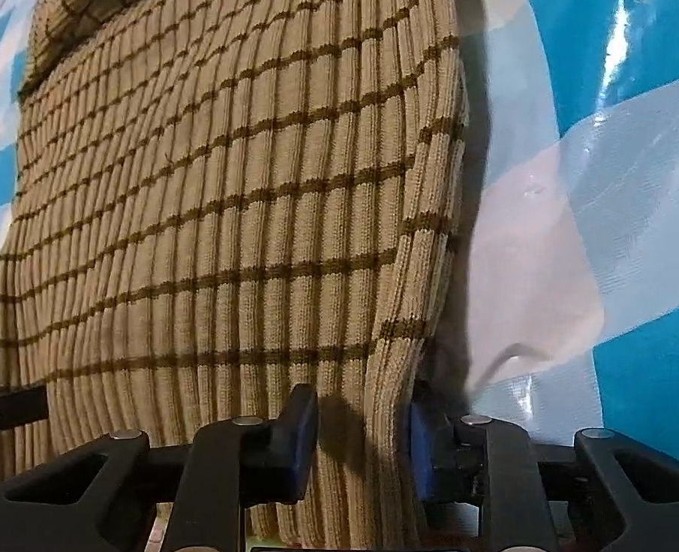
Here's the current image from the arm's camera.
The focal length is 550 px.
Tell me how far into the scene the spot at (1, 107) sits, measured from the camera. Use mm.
Roughly 435 millimeters.
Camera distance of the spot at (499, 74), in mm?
Roughly 151 millimeters.
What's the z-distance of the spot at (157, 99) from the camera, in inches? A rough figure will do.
Roughly 11 inches.
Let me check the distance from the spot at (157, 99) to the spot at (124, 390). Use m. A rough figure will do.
Roughly 0.15 meters.
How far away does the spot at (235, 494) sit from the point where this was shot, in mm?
Roughly 71 millimeters.
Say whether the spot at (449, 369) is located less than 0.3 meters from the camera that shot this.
Yes.
